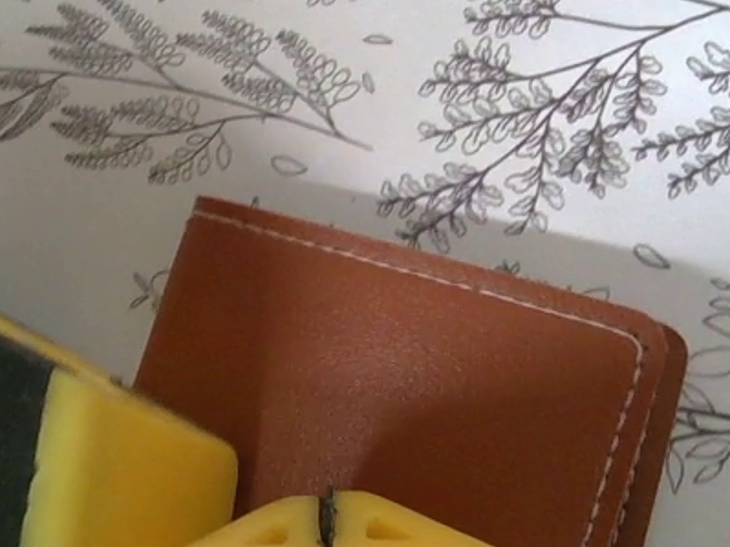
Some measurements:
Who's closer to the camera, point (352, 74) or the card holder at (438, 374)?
card holder at (438, 374)

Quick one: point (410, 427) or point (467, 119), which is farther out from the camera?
point (467, 119)

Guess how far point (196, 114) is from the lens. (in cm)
13.0

